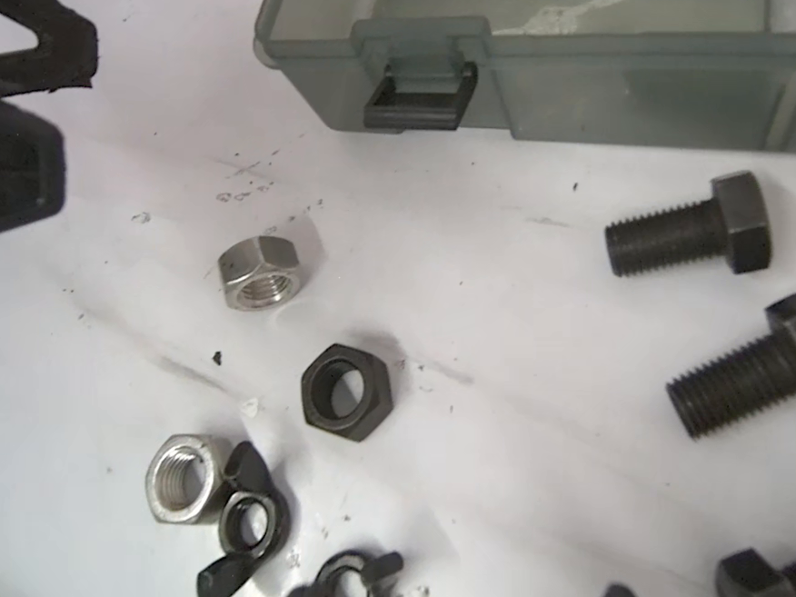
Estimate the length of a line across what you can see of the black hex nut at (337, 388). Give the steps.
Actual size ≈ 2.8 cm
Opposite edges: (303, 376), (391, 407)
Apparent size = √((391 − 303)² + (407 − 376)²) = 93 px
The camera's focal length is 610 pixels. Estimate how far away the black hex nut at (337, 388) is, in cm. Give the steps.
Distance = focal length × actual size ÷ apparent size = 610 × 2.8 ÷ 93 = 18.4 cm
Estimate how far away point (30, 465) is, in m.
0.208
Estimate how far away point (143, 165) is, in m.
0.241
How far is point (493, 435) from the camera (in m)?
0.173
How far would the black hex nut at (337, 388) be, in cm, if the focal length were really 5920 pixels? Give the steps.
Distance = focal length × actual size ÷ apparent size = 5920 × 2.8 ÷ 93 = 178.2 cm
